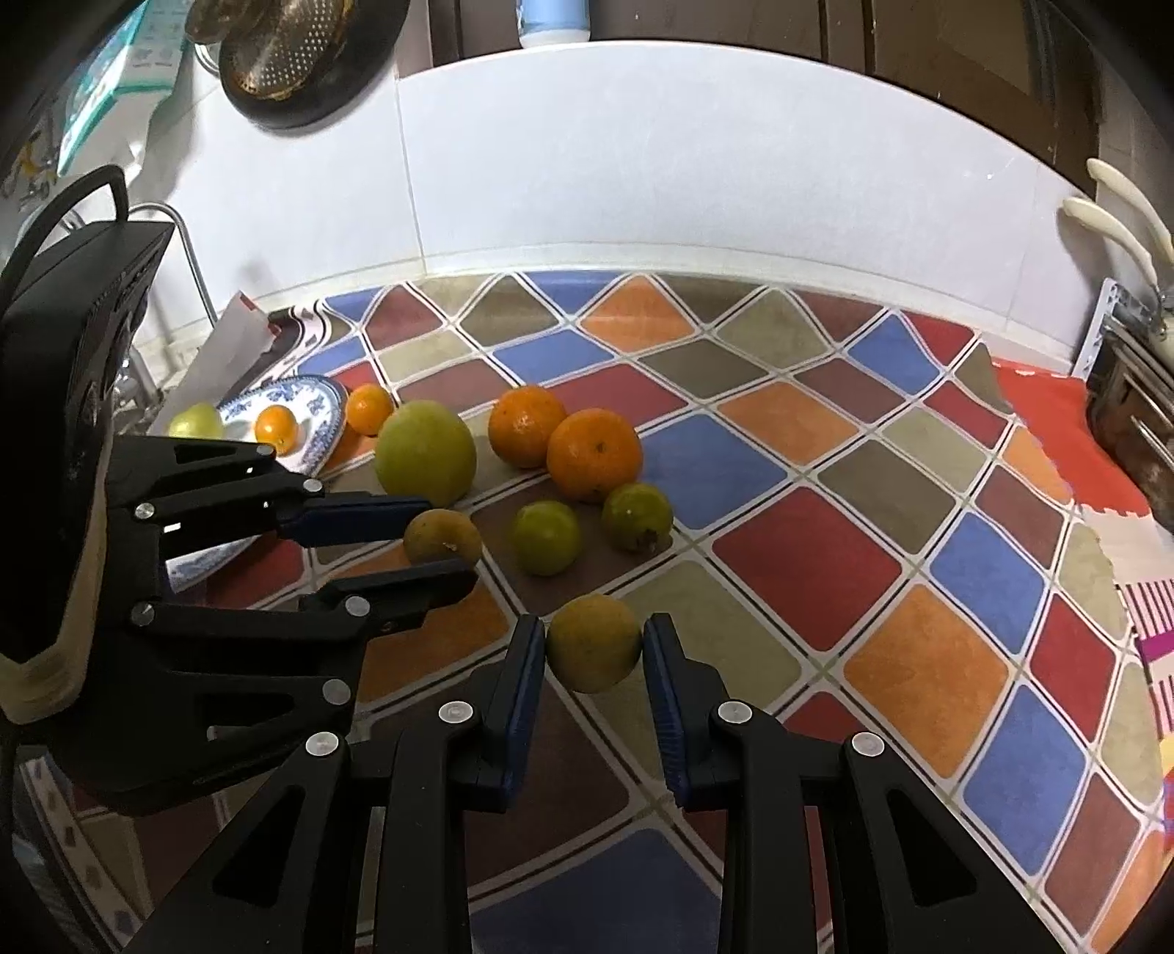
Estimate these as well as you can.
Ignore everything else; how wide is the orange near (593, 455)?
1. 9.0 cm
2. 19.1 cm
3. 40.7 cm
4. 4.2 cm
4.
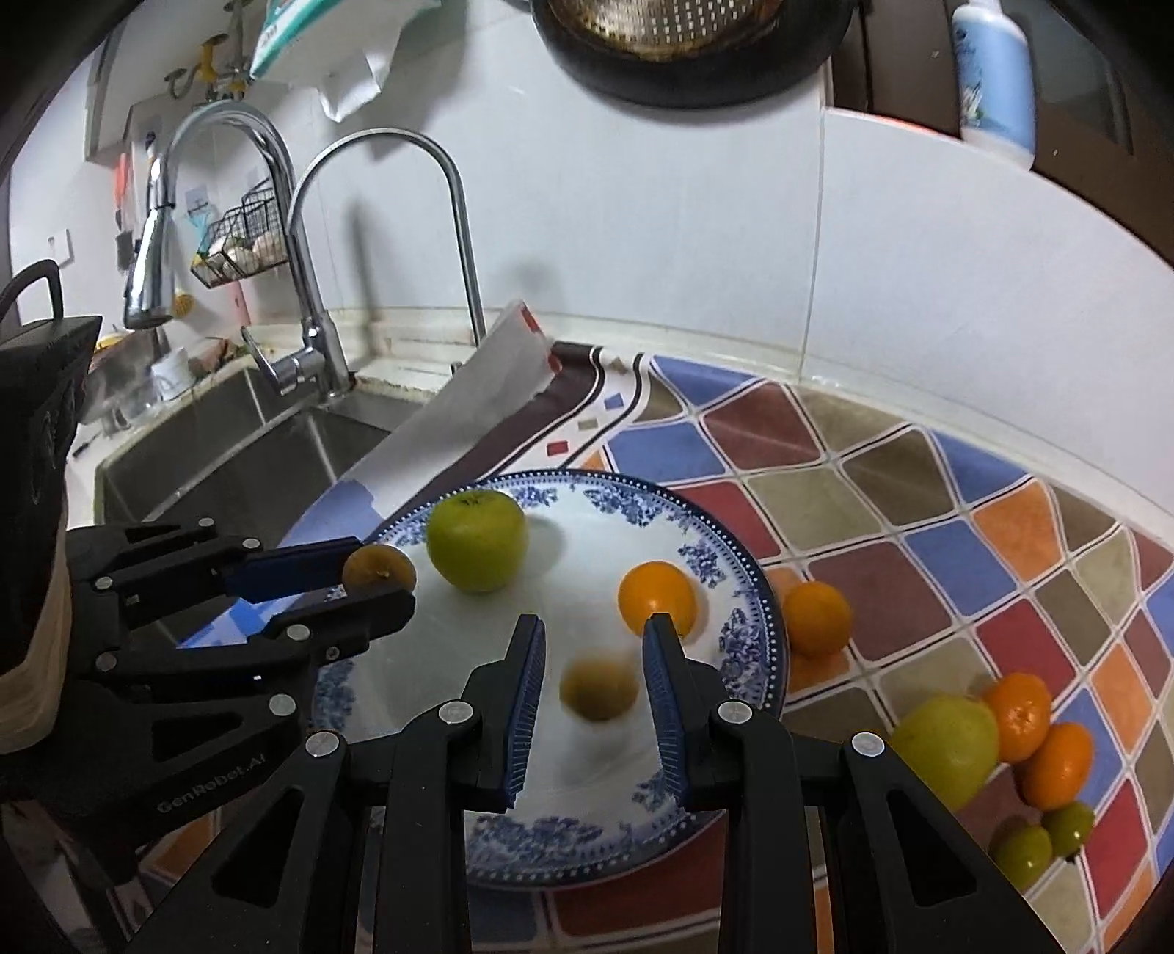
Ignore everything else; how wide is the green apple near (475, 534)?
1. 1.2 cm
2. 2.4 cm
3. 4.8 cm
3.
